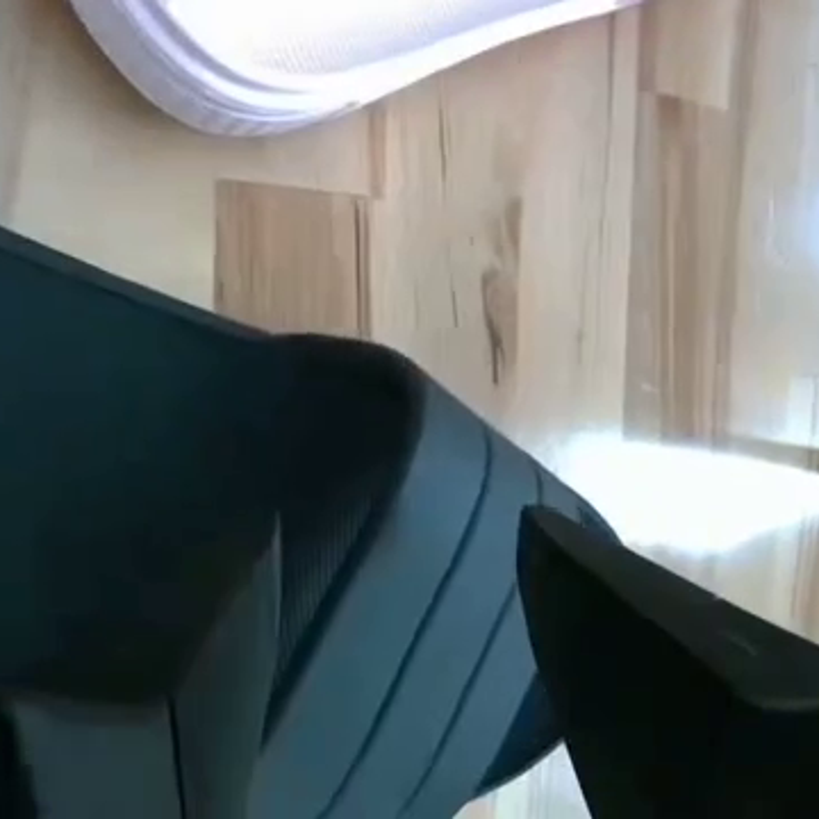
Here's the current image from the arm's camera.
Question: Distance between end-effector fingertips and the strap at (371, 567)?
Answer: 2.2 centimeters.

